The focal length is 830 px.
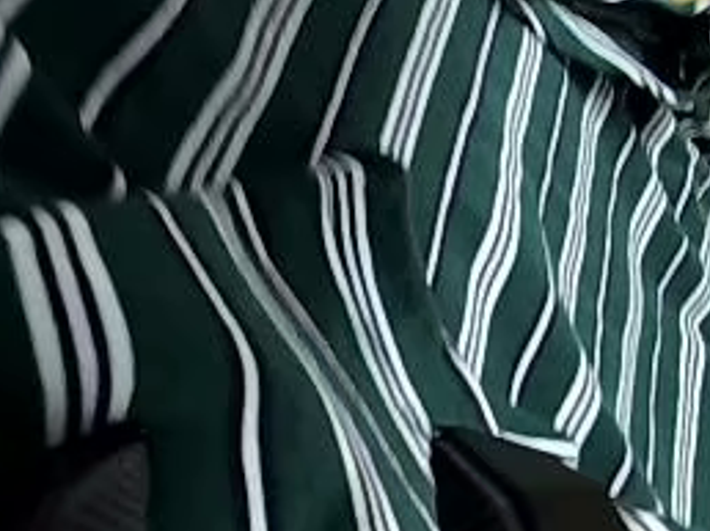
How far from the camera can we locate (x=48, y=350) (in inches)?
3.67

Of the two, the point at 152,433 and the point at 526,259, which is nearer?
the point at 152,433

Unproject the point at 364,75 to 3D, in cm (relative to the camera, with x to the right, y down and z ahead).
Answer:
(0.2, -3.8, 17.5)

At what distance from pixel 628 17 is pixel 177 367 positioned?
0.761ft

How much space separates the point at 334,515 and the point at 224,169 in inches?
2.27

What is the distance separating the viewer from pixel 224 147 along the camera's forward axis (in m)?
0.137

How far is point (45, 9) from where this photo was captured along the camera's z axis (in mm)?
114

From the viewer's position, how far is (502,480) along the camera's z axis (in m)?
0.078

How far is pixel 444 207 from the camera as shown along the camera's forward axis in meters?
0.184

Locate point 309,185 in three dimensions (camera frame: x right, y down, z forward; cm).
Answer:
(-0.8, -1.4, 15.0)

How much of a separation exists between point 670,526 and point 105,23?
192mm

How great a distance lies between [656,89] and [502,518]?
0.828 feet

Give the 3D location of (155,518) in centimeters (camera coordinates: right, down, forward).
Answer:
(-2.6, 3.3, 10.5)

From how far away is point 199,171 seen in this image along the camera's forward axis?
0.131 m

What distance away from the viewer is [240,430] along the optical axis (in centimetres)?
11.4

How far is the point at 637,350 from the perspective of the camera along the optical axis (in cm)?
25.0

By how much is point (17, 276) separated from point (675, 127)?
0.915ft

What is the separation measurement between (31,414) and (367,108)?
0.101 metres

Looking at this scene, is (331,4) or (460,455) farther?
(331,4)

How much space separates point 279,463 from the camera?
118 millimetres
